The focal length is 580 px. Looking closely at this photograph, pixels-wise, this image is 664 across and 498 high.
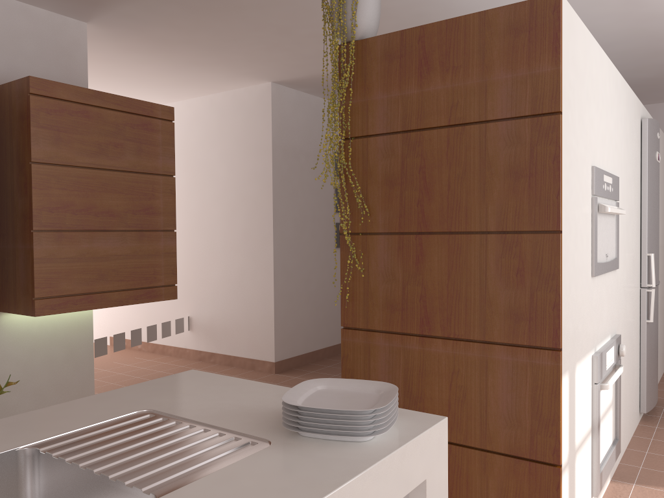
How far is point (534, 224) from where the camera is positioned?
6.51 feet

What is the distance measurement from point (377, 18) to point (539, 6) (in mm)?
688

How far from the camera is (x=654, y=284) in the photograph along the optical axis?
140 inches

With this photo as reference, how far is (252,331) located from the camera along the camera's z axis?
509 centimetres

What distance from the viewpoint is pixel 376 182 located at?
92.2 inches

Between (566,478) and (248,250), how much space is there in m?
3.53

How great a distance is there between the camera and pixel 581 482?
2.24 m

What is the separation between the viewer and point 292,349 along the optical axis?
5.16 m

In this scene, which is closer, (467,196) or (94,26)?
(467,196)

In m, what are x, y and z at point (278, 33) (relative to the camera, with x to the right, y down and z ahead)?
(-0.35, -1.39, 3.71)

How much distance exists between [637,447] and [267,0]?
3216 millimetres

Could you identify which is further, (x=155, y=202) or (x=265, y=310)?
(x=265, y=310)

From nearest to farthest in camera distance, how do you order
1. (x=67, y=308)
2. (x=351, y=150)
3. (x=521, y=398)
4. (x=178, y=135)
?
(x=521, y=398), (x=351, y=150), (x=67, y=308), (x=178, y=135)

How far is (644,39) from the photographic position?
12.8 feet

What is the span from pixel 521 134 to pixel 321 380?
120 centimetres

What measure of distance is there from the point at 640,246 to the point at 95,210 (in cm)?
327

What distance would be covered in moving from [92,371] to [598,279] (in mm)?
2899

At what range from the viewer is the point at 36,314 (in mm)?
2885

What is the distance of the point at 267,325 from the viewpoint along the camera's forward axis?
196 inches

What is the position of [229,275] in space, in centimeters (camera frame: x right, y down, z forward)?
(-94, 25, 524)

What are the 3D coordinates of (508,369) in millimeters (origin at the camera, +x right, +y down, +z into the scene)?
(628, 429, 2052)

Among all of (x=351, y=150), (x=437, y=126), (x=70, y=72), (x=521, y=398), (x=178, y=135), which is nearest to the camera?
(x=521, y=398)
